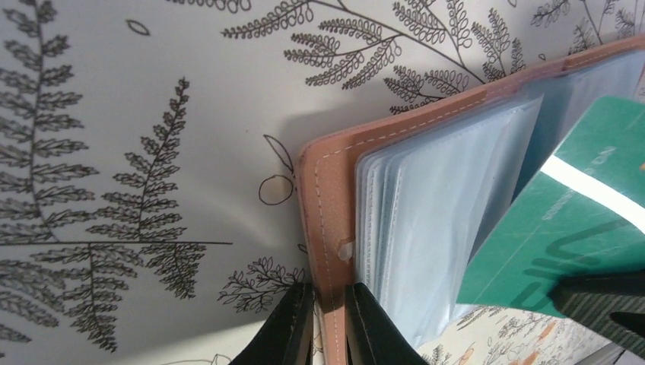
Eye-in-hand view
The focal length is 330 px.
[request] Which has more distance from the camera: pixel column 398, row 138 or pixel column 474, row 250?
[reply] Pixel column 474, row 250
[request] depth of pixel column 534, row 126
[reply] 4.1 inches
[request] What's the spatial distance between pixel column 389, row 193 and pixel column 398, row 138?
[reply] 0.5 inches
